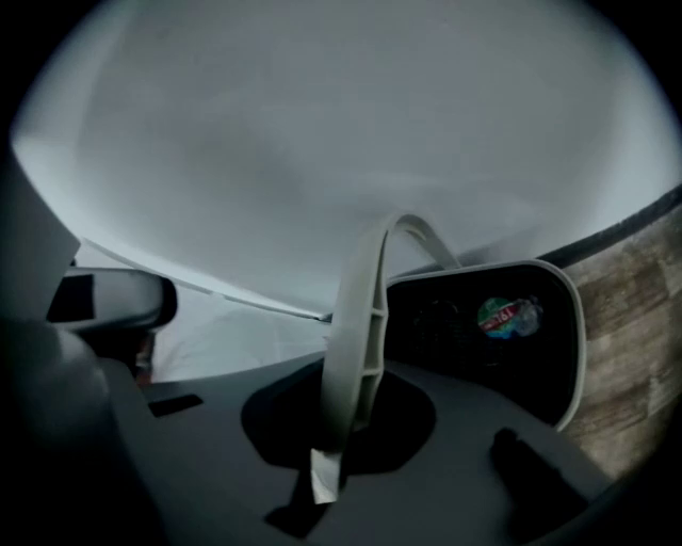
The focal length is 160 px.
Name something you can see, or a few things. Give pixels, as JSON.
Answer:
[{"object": "pale arched handle", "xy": [357, 342]}, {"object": "container", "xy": [485, 336]}]

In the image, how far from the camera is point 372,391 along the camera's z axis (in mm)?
73
